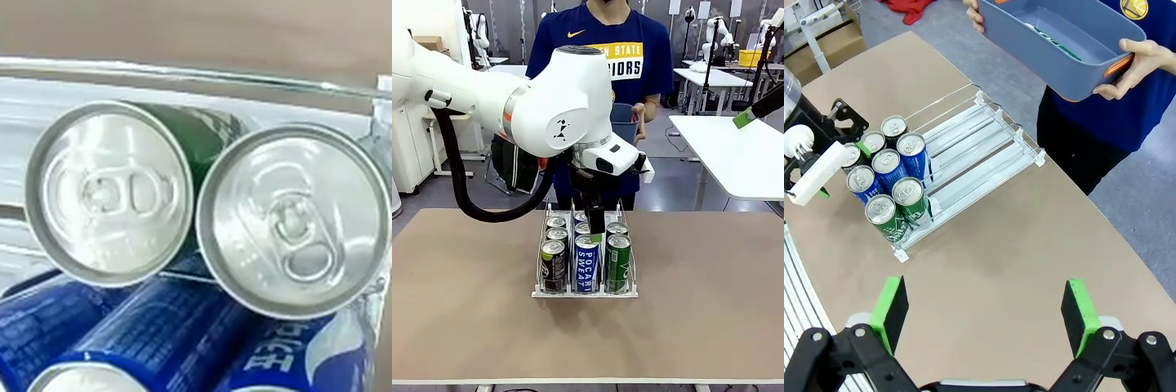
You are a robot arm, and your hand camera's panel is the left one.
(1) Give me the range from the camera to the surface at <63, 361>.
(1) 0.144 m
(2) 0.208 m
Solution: 2
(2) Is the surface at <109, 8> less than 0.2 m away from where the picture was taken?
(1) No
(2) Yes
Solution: 1
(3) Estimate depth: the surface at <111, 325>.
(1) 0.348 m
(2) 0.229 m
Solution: 2
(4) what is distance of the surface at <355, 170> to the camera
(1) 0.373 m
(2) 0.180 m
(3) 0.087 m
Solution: 2
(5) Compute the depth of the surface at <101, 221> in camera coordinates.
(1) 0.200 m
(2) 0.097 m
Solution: 1
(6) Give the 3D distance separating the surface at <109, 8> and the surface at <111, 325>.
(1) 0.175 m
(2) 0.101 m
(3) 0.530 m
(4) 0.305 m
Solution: 1
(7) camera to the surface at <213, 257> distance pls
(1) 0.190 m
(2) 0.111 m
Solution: 1
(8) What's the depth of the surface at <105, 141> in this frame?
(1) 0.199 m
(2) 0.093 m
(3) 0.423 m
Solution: 1
